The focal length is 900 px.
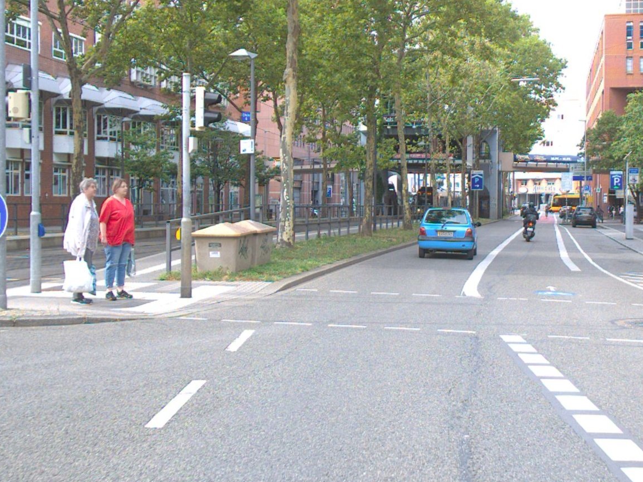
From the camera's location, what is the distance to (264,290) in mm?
15334

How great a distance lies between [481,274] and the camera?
762 inches

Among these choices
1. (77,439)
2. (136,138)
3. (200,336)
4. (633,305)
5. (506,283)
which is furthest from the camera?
(136,138)

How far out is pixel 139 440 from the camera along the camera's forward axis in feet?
19.7

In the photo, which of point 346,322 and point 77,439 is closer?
point 77,439

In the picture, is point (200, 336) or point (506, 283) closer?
point (200, 336)

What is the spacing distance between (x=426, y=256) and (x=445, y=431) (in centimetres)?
1887

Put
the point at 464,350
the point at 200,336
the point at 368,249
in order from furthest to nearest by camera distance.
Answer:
the point at 368,249 → the point at 200,336 → the point at 464,350

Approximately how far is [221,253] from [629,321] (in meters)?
8.04

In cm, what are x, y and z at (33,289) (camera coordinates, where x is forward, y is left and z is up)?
(1547, 475, -76)

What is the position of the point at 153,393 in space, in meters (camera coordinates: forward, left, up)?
(7.37, 1.33, -1.15)

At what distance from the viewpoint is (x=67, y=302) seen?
13.5 m

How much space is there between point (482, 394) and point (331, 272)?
1208 centimetres

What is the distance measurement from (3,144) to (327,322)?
158 ft

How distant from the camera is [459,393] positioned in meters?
7.51

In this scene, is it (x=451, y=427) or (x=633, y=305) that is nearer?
(x=451, y=427)

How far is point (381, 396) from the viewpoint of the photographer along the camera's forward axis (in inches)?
288

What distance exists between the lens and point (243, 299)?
14.1 meters

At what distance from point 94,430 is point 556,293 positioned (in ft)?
36.2

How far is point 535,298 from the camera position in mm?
14594

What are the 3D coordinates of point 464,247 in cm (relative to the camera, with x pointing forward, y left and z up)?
(2428, -386, -17)

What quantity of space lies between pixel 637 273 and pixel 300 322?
1172cm

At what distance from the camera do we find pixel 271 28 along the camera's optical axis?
4311cm
